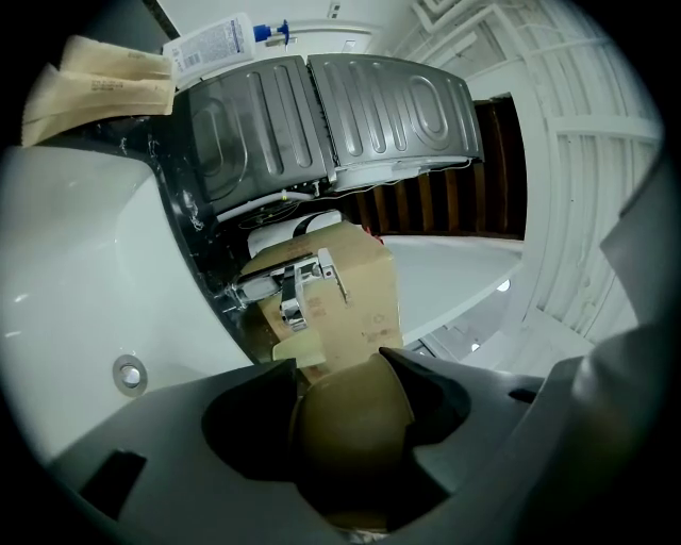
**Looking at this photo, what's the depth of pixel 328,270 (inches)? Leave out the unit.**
9.9

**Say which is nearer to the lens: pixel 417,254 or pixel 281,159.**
pixel 281,159

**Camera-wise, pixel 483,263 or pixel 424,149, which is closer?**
pixel 424,149

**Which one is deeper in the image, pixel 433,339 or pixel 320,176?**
pixel 433,339

